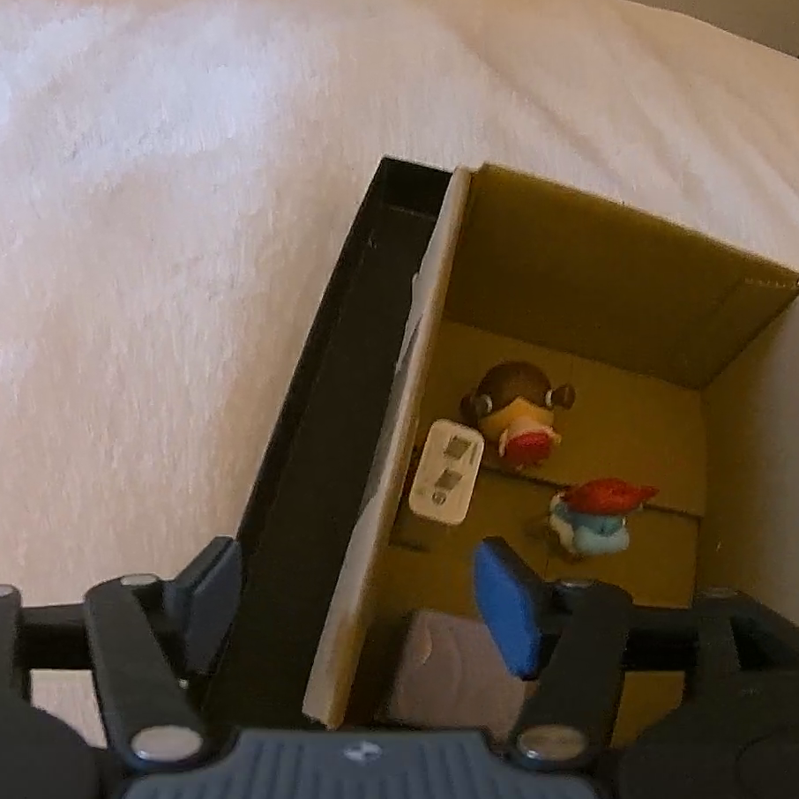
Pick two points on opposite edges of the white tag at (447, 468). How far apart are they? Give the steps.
True size ≈ 3.6 cm
Edge pixels: (432, 521), (461, 425)
Size in pixels = √((461 − 432)² + (521 − 425)²) = 100 px
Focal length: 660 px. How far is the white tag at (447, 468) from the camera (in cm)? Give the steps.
Depth = focal length × true size / size in pixels = 660 × 3.6 / 100 = 23.8 cm
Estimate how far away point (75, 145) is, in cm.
36.8
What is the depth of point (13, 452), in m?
0.263
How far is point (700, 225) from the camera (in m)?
0.385
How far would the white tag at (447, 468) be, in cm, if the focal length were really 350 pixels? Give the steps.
Depth = focal length × true size / size in pixels = 350 × 3.6 / 100 = 12.6 cm
